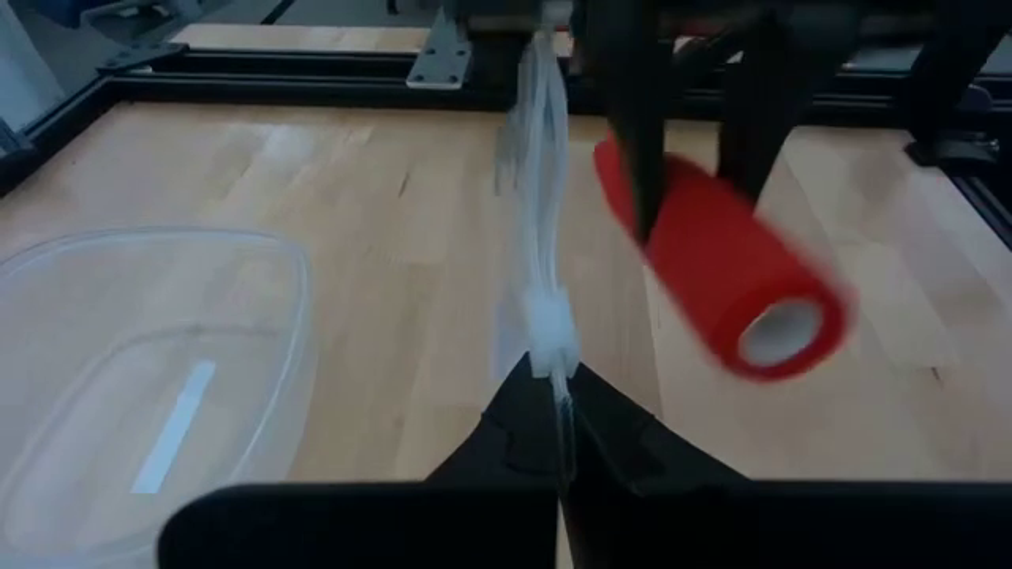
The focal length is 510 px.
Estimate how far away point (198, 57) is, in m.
0.499
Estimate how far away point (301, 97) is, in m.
0.464
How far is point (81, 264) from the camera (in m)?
0.332
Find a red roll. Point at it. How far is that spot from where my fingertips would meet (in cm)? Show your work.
Where the fingertips would meet: at (557, 378), depth ~ 11.0 cm
Red roll: at (764, 308), depth ~ 13.9 cm
Ahead = object depth - fingertip depth = 13.9 - 11.0 = 2.9 cm
Right of the fingertips ~ 5.9 cm
Down from the fingertips ~ -1.4 cm
Distance = sqrt(ahead**2 + right**2 + down**2) = sqrt(2.9**2 + 5.9**2 + (-1.4)**2) = 6.7 cm
